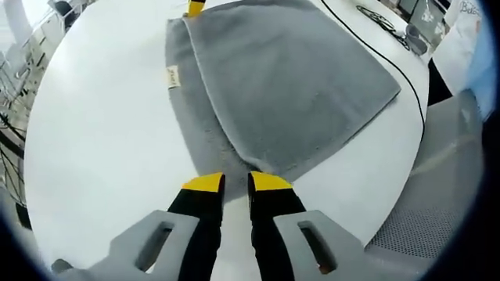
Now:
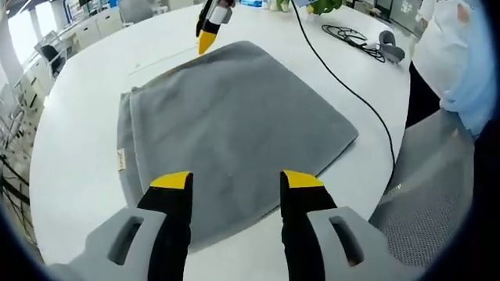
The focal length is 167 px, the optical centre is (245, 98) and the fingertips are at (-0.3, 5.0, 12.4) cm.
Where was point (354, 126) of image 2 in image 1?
[397, 82]
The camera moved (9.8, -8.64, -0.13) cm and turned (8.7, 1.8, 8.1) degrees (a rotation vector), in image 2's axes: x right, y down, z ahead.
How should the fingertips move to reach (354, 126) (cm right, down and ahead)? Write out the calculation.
Match in image 1: (397, 82)
Lens distortion: too large to triangulate
Depth ~ 24.0 cm
Right of the camera ~ 18.7 cm
Down from the camera ~ 4.8 cm
Offset = (right, down, depth) - fingertips = (18.7, 4.8, 24.0) - (-0.3, 5.0, 12.4) = (19.0, -0.2, 11.6) cm
Would the fingertips close on that exact spot? no
